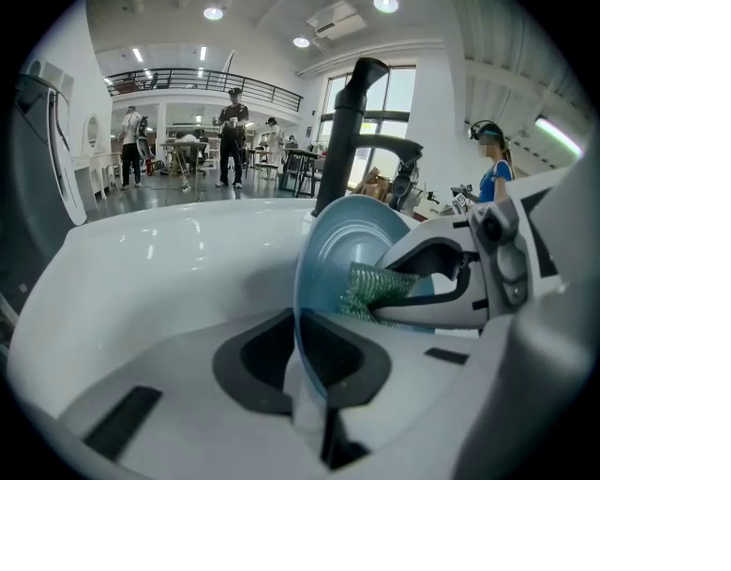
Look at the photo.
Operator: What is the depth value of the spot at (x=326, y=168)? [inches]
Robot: approximately 7.0 inches
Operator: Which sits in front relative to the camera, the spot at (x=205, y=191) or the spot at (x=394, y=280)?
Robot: the spot at (x=394, y=280)
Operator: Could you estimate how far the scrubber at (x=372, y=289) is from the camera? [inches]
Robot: approximately 4.4 inches
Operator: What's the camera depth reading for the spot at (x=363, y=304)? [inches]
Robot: approximately 4.5 inches
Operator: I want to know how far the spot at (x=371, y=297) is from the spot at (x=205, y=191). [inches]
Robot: approximately 90.4 inches
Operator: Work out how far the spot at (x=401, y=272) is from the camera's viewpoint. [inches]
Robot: approximately 4.8 inches
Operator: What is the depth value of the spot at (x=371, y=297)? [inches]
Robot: approximately 4.4 inches
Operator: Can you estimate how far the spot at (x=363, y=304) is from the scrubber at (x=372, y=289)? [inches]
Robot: approximately 0.6 inches
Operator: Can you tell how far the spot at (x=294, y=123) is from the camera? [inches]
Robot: approximately 179.5 inches
